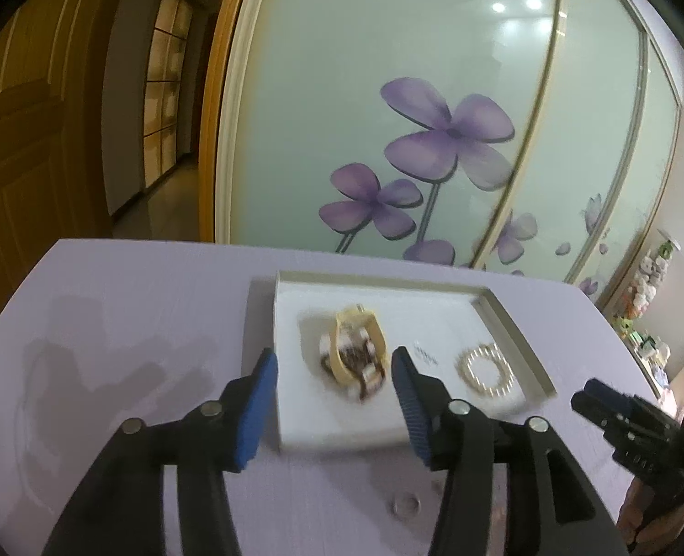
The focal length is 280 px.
From where this photo was taken, how far away is the point at [275, 260] in centimetres? Just the number. Answer: 35.5
What distance separates the point at [165, 381] from the camera in centimetres? Just the number. Answer: 18.6
depth of the point at [140, 138]
Report lengths in centimetres. Just the number. Answer: 165.9
How much further from the camera does the point at [350, 100] appear to be than the point at [356, 509] in centimetres? Just the number. Answer: 39.7
Is the point at [431, 500] out past 7 centimetres from the camera? (yes/no) Answer: yes
Tell me the distance from the camera to the point at [465, 192]. Report lengths in centimetres. Just the number. Answer: 73.4
